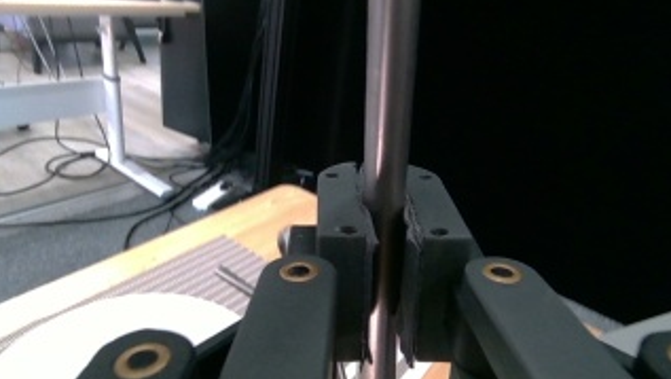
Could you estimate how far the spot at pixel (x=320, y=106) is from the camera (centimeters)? ~165.4cm
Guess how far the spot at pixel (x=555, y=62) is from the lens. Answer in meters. ~0.997m
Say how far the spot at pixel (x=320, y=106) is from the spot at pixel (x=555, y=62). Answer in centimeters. ~84.5cm
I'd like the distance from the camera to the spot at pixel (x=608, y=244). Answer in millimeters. ~1018mm
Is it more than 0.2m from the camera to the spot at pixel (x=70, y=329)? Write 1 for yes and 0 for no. 1
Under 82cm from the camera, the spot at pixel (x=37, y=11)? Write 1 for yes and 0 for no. 0
